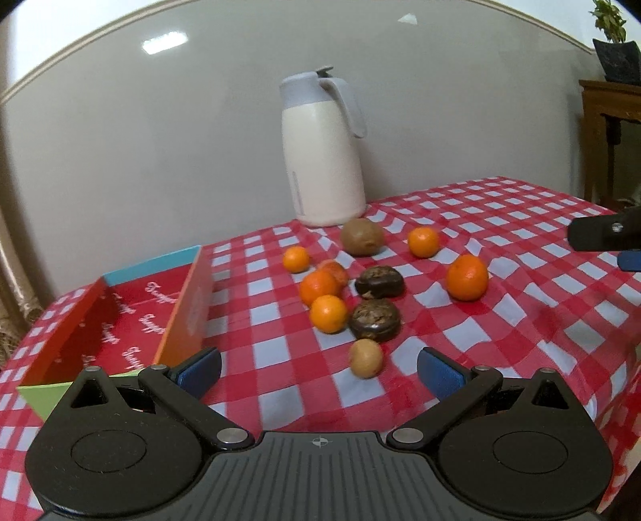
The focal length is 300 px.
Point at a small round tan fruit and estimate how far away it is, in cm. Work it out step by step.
Pixel: (365, 353)
Edges: (349, 358), (383, 358)
Apparent size = 383 − 349 = 34 px
Actual size ≈ 2.3 cm
Depth = focal length × actual size / apparent size = 300 × 2.3 / 34 = 20.3 cm
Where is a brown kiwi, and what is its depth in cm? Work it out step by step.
Pixel: (361, 236)
Edges: (340, 238), (384, 236)
Apparent size = √((384 − 340)² + (238 − 236)²) = 44 px
Actual size ≈ 5.4 cm
Depth = focal length × actual size / apparent size = 300 × 5.4 / 44 = 36.8 cm
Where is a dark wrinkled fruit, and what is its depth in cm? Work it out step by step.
Pixel: (379, 281)
Edges: (354, 284), (403, 279)
Apparent size = √((403 − 354)² + (284 − 279)²) = 49 px
Actual size ≈ 4.6 cm
Depth = focal length × actual size / apparent size = 300 × 4.6 / 49 = 28.2 cm
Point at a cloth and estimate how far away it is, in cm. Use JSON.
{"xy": [555, 306], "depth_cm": 20.6}
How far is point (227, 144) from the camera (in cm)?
50.8
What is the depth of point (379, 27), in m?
0.464
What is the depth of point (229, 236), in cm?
58.2
